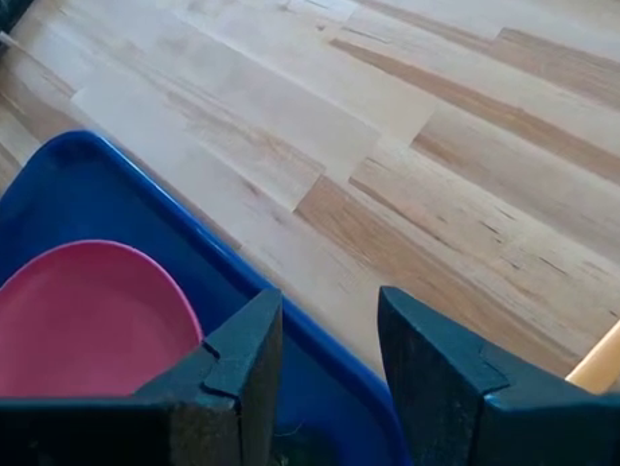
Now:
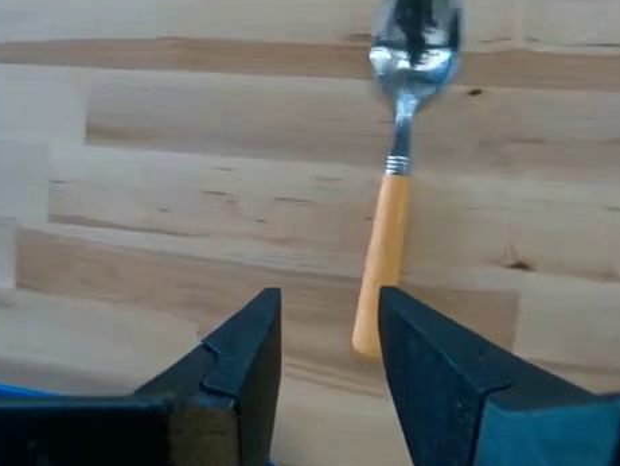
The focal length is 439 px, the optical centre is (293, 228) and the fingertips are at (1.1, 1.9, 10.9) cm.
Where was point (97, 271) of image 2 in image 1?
[359, 231]
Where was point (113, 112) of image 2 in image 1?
[442, 135]
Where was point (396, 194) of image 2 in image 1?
out of view
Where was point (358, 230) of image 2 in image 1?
[597, 318]
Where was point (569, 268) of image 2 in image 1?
out of view
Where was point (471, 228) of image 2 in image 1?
out of view
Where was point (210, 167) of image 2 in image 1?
[496, 208]
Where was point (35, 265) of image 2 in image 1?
[317, 205]
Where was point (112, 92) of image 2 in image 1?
[449, 122]
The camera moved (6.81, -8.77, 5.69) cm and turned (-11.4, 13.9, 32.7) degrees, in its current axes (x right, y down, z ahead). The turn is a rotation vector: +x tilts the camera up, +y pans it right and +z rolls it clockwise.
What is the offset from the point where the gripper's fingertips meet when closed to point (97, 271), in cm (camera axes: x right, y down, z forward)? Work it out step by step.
Same point in image 1: (359, 231)
Lens distortion: small
Corrected for the turn = (359, 231) rotated by (11.4, -13.9, -32.7) degrees = (224, 140)
Shift in y = 140 - 271 = -131 px
Pixels from centre = 140 - 228 = -88 px
Depth = (focal length * move down - pixels from centre * move ahead) / shift = (439 * (-8.77) - (-88) * 5.69) / (-131) = (-3850.03 - (-500.72)) / (-131) = -3349.31 / (-131) = 25.6 cm
Right of the camera = (x - centre x) * depth / focal length = (97 - 293) * 25.6 / 439 = -11.4 cm
Down from the camera = (y - centre y) * depth / focal length = (271 - 228) * 25.6 / 439 = 2.5 cm
From the fingertips = (right, down, depth) - fingertips = (-11.4, 2.5, 25.6) - (1.1, 1.9, 10.9) = (-12.5, 0.6, 14.7) cm
Between the fingers? no
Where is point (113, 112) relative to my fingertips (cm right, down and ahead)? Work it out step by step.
Same point in image 1: (442, 135)
Lens distortion: small
Corrected for the turn = (442, 135) rotated by (11.4, -13.9, -32.7) degrees = (242, 7)
Shift in x = 242 - 113 = 129 px
Pixels from centre = 242 - 293 = -51 px
Depth = (focal length * move right - pixels from centre * move ahead) / shift = (439 * 6.81 - (-51) * 5.69) / 129 = (2989.59 - (-290.19)) / 129 = 3279.78 / 129 = 25.4 cm
Right of the camera = (x - centre x) * depth / focal length = (113 - 293) * 25.4 / 439 = -10.4 cm
Down from the camera = (y - centre y) * depth / focal length = (112 - 228) * 25.4 / 439 = -6.7 cm
From the fingertips = (right, down, depth) - fingertips = (-10.4, -6.7, 25.4) - (1.1, 1.9, 10.9) = (-11.5, -8.6, 14.5) cm
Between the fingers? no
